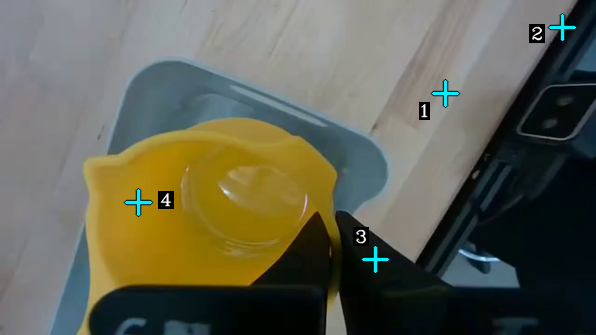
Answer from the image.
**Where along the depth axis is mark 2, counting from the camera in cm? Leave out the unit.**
24.6

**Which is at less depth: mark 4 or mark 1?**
mark 4

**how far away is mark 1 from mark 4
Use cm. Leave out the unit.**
24.7

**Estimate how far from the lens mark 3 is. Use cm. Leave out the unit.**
6.9

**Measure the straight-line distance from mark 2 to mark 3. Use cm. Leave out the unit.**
30.0

